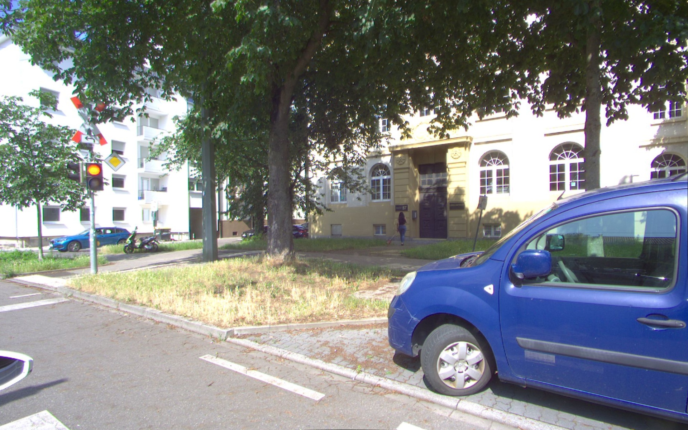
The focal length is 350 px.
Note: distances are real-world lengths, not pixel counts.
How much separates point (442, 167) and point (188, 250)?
571 inches

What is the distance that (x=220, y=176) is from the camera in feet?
60.3

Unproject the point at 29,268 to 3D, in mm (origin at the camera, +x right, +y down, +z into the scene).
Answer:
(-9642, 1394, 10781)

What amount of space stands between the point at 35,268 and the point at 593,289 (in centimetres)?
1414

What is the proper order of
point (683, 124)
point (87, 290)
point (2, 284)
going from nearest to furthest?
1. point (87, 290)
2. point (2, 284)
3. point (683, 124)

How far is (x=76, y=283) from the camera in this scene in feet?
25.3

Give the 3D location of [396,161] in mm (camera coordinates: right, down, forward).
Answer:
(3086, -3407, 20901)

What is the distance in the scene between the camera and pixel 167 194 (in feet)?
109

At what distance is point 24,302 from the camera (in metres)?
6.60

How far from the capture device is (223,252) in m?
15.1

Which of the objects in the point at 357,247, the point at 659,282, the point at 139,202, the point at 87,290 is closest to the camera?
the point at 659,282

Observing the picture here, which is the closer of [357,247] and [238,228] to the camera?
[357,247]

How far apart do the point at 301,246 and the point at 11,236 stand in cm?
2500

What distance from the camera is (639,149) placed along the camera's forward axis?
2001cm

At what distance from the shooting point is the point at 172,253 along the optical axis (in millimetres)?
16522

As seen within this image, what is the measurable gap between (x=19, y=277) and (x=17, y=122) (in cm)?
591

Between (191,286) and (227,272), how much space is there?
148cm

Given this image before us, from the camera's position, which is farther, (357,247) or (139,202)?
(139,202)

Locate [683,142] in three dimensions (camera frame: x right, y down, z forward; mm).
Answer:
(18258, -4122, 18933)

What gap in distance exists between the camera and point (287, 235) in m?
9.91

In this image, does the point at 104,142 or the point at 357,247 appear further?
the point at 357,247

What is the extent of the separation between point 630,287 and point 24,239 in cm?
3375

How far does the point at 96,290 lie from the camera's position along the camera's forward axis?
277 inches
